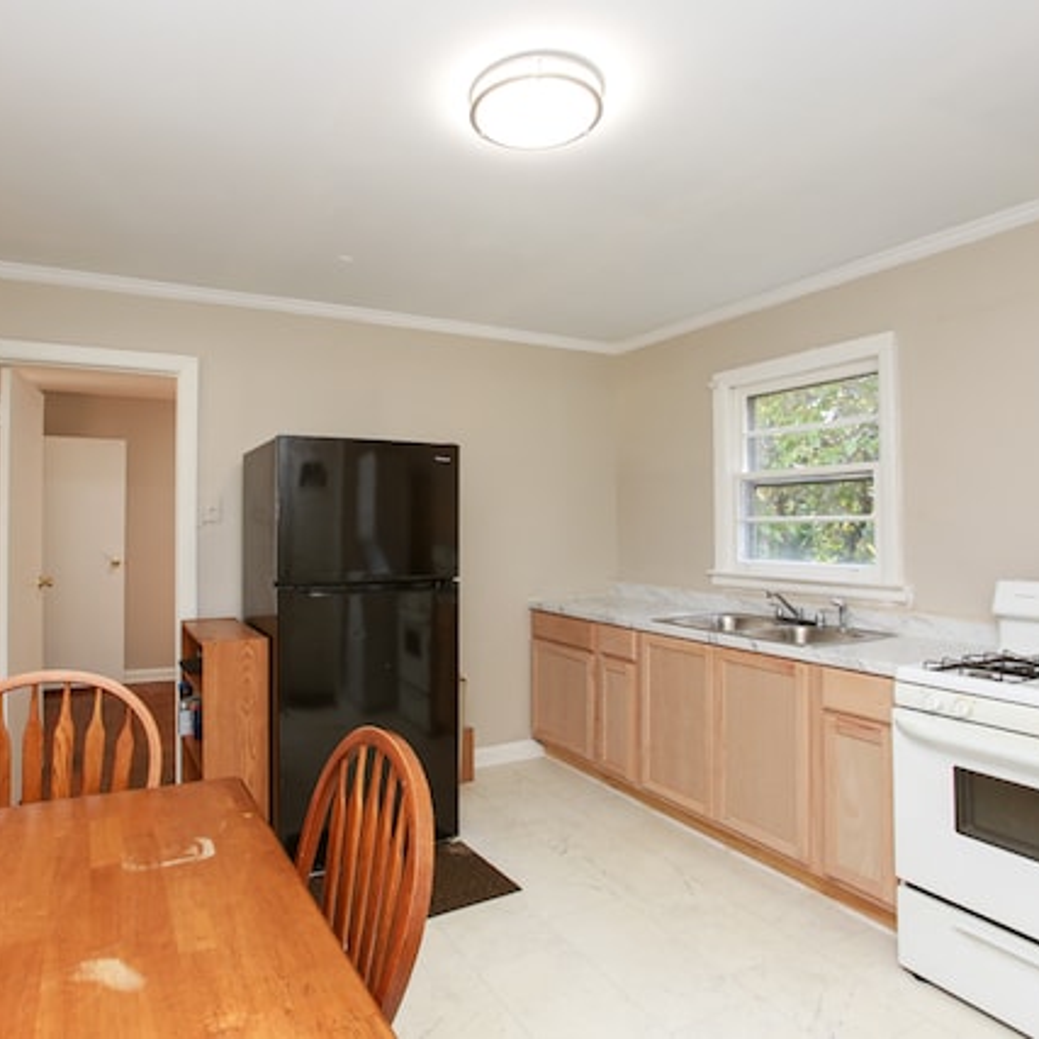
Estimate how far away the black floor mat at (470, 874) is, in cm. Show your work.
Endpoints: (432, 886), (521, 886)
Physical size ≈ 32.3 cm
Apparent size = 521 - 432 = 89 px
Focal length ≈ 740 px
Distance = focal length × physical size / apparent size = 740 × 32.3 / 89 = 268.6 cm
